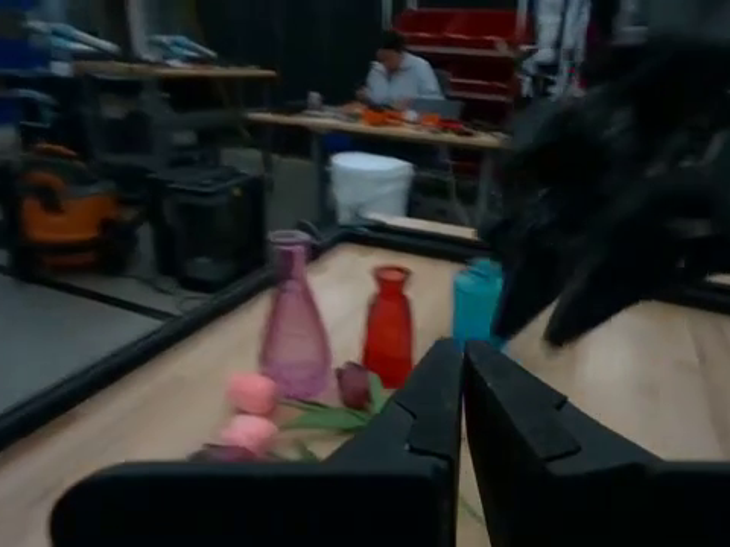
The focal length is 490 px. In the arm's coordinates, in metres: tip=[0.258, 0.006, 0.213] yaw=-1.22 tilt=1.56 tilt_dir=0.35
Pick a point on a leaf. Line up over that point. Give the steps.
Leaf: pixel (323, 418)
Where the gripper would land: below the image
Gap right in the image ≈ -0.070 m
Gap up in the image ≈ 0.249 m
Image right, in the arm's axes = (cos(yaw), sin(yaw)) = (cos(-1.22), sin(-1.22)) = (0.344, -0.939)
Image up, in the arm's axes = (-sin(yaw), cos(yaw)) = (0.939, 0.344)
Move = gap right × image right + gap up × image up = -0.070 × (0.344, -0.939) + 0.249 × (0.939, 0.344) = (0.210, 0.151) m
Goal = tip + move = (0.258, 0.006) + (0.210, 0.151) = (0.468, 0.157) m
Distance to move = √(0.210² + 0.151²) = 0.259 m
Lined up to begin with (within 0.02 m)? 0.259 ≥ 0.02, so no
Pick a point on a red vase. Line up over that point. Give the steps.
Red vase: pixel (388, 348)
Where the gripper would land: below the image
Gap right in the image ≈ -0.021 m
Gap up in the image ≈ 0.308 m
Image right, in the arm's axes = (cos(yaw), sin(yaw)) = (cos(-1.22), sin(-1.22)) = (0.344, -0.939)
Image up, in the arm's axes = (-sin(yaw), cos(yaw)) = (0.939, 0.344)
Move = gap right × image right + gap up × image up = -0.021 × (0.344, -0.939) + 0.308 × (0.939, 0.344) = (0.282, 0.126) m
Goal = tip + move = (0.258, 0.006) + (0.282, 0.126) = (0.540, 0.132) m
Distance to move = √(0.282² + 0.126²) = 0.309 m
Lined up to begin with (within 0.02 m)? 0.309 ≥ 0.02, so no
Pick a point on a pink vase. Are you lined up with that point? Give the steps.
Pink vase: pixel (297, 356)
Where the gripper would land: below the image
Gap right in the image ≈ -0.101 m
Gap up in the image ≈ 0.288 m
Image right, in the arm's axes = (cos(yaw), sin(yaw)) = (cos(-1.22), sin(-1.22)) = (0.344, -0.939)
Image up, in the arm's axes = (-sin(yaw), cos(yaw)) = (0.939, 0.344)
Move = gap right × image right + gap up × image up = -0.101 × (0.344, -0.939) + 0.288 × (0.939, 0.344) = (0.236, 0.194) m
Goal = tip + move = (0.258, 0.006) + (0.236, 0.194) = (0.494, 0.200) m
Distance to move = √(0.236² + 0.194²) = 0.306 m
Lined up (within 0.02 m)? 0.306 ≥ 0.02, so no
